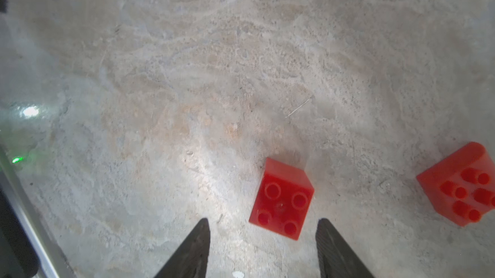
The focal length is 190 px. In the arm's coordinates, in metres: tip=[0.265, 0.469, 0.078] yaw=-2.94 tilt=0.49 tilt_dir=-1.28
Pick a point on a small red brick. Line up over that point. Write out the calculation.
Small red brick: at (280, 198)
Going straight down, the gripper lands at: (266, 206)
Error right in the picture ≈ 0.009 m
Error up in the picture ≈ 0.005 m
Picture right, in the arm's axes = (cos(yaw), sin(yaw)) = (cos(-2.94), sin(-2.94)) = (-0.980, -0.200)
Picture up, in the arm's axes = (-sin(yaw), cos(yaw)) = (0.200, -0.980)
Move = error right × picture right + error up × picture up = 0.009 × (-0.980, -0.200) + 0.005 × (0.200, -0.980) = (-0.008, -0.007) m
Goal = tip + move = (0.265, 0.469) + (-0.008, -0.007) = (0.257, 0.462) m
Length of the move = √((-0.008)² + (-0.007)²) = 0.011 m
Lined up before the move (within 0.02 m)? 0.011 < 0.02, so yes
